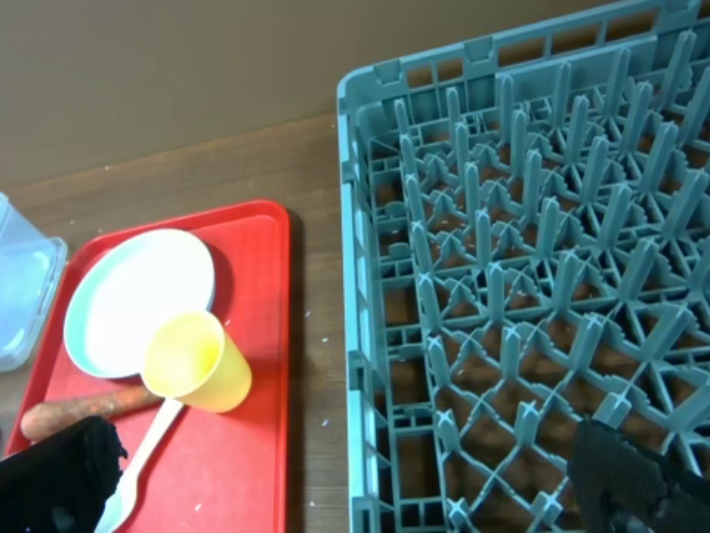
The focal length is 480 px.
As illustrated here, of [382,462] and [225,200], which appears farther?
[225,200]

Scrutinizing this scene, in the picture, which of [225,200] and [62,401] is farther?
[225,200]

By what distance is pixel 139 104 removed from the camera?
0.627m

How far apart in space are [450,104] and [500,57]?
0.070 m

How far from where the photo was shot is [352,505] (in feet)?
0.938

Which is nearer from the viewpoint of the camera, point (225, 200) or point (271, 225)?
point (271, 225)

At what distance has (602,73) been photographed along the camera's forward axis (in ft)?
1.649

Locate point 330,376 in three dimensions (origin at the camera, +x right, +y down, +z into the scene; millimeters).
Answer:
(-23, 101, 441)

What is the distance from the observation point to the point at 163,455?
436 mm

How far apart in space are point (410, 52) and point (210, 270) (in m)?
0.352

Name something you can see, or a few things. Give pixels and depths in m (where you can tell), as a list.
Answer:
- rack (583, 267)
- red tray (259, 430): 0.428 m

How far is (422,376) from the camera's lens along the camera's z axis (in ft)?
1.364

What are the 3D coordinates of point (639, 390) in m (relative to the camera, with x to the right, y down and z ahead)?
(0.205, 0.089, 0.350)

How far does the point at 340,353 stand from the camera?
1.481 ft

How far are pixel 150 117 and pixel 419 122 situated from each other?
0.367m

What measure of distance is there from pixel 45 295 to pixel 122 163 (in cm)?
22.9

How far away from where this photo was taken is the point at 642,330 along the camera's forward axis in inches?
14.96

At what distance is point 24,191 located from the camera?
735mm
